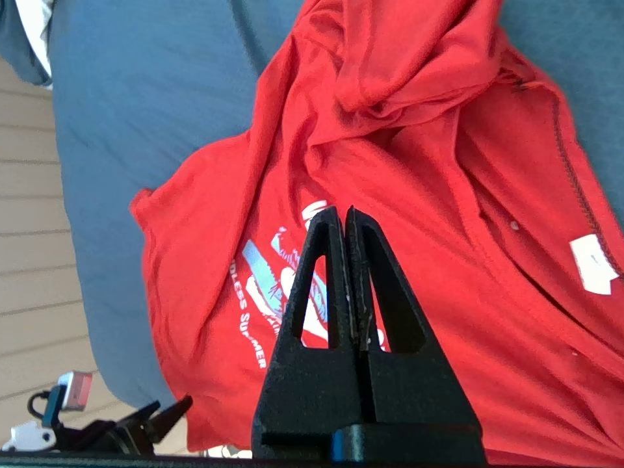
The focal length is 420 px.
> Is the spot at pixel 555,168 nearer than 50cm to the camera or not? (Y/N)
Y.
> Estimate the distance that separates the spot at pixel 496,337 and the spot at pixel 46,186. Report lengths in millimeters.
1590
